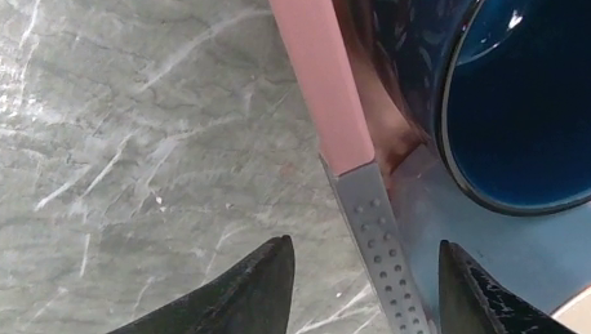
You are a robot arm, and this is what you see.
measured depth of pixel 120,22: 18 cm
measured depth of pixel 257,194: 23 cm
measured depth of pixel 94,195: 21 cm
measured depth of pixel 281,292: 14 cm
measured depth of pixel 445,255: 13 cm
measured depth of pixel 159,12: 18 cm
